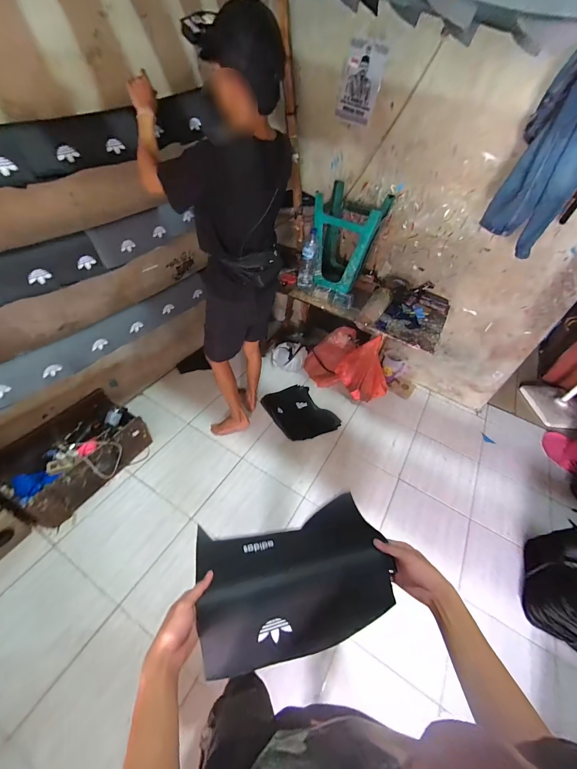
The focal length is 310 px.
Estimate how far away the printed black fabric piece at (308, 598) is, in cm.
58.4
